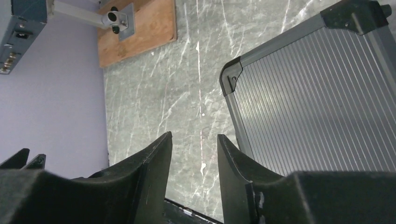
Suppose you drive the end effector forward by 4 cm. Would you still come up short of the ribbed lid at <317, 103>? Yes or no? yes
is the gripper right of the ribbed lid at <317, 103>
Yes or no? no
